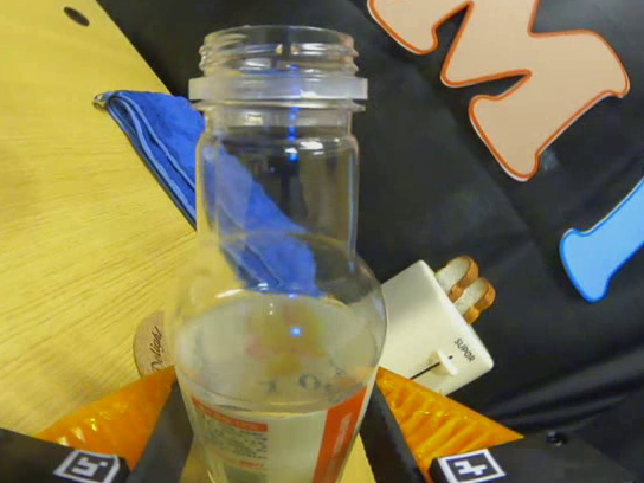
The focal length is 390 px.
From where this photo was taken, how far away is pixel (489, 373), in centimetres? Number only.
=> 58.6
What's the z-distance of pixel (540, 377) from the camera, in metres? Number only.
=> 0.568
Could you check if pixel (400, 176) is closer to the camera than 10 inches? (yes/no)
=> no
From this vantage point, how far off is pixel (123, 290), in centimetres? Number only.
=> 25.2
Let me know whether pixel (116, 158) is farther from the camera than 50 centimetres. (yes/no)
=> no
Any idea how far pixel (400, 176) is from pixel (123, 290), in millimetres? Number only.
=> 397
